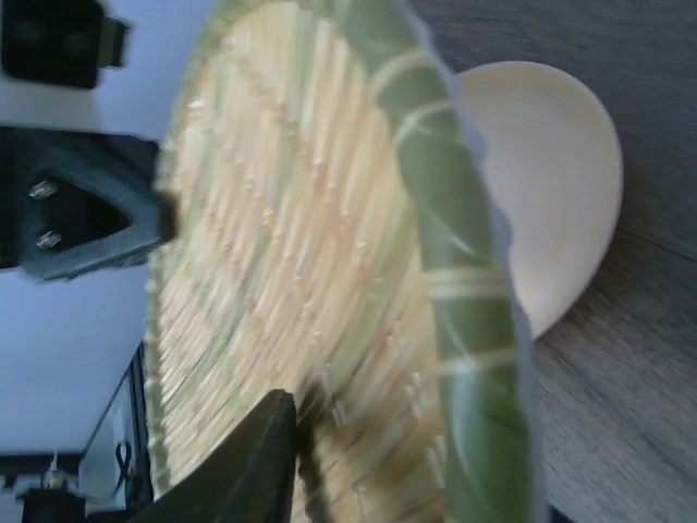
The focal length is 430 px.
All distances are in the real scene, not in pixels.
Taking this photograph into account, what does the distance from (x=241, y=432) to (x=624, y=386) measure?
7.69 inches

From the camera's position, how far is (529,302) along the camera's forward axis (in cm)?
23.3

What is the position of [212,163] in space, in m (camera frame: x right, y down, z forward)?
(-0.043, -0.031, 0.137)

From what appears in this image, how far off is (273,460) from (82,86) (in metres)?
0.202

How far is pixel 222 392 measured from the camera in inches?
5.14

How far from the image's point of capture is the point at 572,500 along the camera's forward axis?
199 millimetres

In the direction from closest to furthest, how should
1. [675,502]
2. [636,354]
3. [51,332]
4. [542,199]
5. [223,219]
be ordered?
[223,219] < [675,502] < [636,354] < [542,199] < [51,332]

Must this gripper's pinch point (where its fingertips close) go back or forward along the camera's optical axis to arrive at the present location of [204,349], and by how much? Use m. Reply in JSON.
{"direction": "forward", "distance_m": 0.047}

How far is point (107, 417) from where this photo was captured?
75.7cm

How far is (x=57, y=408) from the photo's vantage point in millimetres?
730

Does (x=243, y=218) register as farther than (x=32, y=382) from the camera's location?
No

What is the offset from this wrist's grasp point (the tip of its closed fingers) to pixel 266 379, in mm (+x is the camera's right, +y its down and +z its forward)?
(-23, -3, 18)

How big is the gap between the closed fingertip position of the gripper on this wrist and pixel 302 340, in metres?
0.021

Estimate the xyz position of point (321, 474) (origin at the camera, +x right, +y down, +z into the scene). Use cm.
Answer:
(-0.5, 4.6, 9.1)

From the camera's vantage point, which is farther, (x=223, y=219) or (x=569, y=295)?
(x=569, y=295)

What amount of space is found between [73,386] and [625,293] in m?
0.817

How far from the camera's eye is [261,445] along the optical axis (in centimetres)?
6.9

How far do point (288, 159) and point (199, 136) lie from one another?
51mm

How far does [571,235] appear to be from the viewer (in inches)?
8.83

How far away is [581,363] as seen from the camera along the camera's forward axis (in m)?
0.212

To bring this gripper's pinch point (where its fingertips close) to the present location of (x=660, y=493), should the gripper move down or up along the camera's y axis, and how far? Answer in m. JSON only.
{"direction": "down", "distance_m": 0.063}

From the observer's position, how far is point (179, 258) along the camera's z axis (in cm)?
15.9

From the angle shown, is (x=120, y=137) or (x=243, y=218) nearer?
(x=243, y=218)

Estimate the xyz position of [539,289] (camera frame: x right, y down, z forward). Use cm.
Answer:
(10.5, 1.5, 23.1)

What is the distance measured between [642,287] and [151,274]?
223mm

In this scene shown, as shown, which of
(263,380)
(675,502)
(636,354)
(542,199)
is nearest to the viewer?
(263,380)

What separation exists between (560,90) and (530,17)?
95 millimetres
